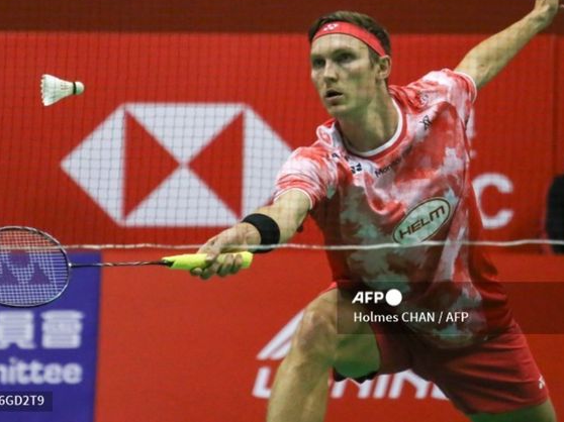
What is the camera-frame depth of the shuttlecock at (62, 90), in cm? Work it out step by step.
Edges: (40, 90), (84, 90)
Actual size parallel to the image plane ~ 19.6 cm
Apparent size = 84 - 40 = 44 px
Focal length ~ 2770 px
Depth = focal length * actual size / apparent size = 2770 * 19.6 / 44 = 1233.9 cm
